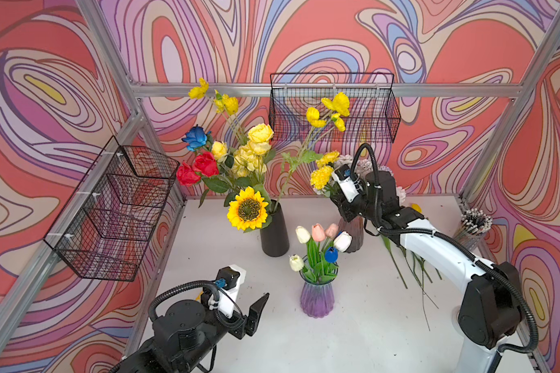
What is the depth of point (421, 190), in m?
1.263
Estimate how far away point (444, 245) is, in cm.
56.6
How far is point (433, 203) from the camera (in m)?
1.222
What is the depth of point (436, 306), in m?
0.928
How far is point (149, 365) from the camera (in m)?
0.454
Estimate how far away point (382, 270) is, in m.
1.012
